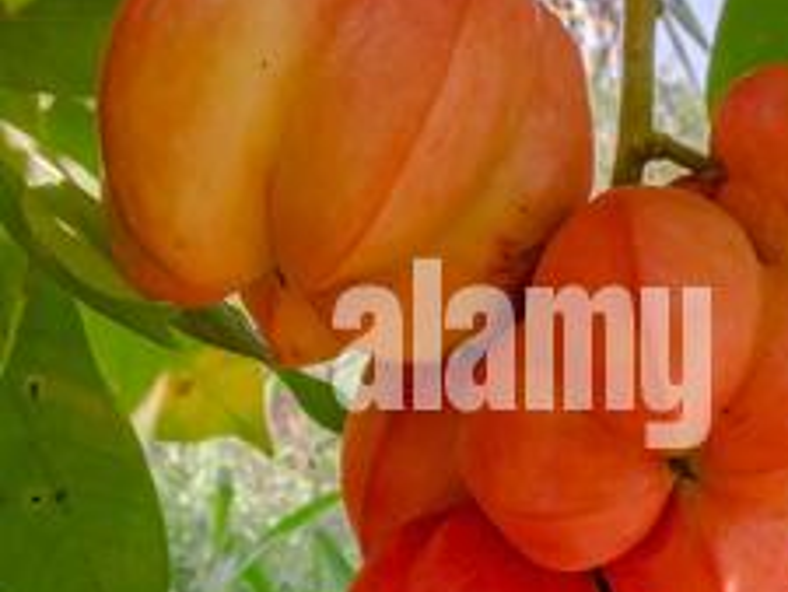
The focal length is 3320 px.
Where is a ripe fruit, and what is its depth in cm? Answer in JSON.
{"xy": [334, 103], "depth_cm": 50.4}
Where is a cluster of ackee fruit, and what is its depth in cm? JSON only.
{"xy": [544, 513], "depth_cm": 54.1}
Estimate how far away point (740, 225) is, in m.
0.564
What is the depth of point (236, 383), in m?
0.772
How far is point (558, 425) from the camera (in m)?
0.543
